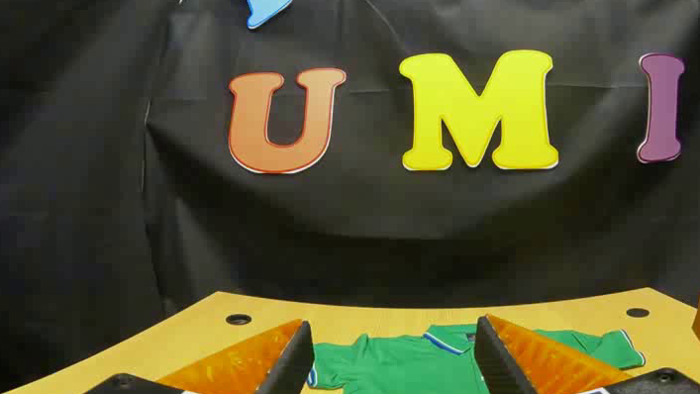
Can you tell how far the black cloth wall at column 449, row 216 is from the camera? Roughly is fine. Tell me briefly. Around 68 cm.
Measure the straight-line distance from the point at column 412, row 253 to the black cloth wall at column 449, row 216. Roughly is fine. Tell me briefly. About 13 cm.
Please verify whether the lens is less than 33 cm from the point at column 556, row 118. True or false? False
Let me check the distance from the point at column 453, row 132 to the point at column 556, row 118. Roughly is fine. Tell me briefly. Close to 25 cm.
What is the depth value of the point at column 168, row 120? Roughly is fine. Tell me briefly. Estimated at 79 cm.
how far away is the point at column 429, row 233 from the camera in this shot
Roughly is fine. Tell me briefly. Somewhere near 69 cm.
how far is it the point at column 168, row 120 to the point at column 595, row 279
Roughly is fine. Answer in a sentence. My estimate is 126 cm.
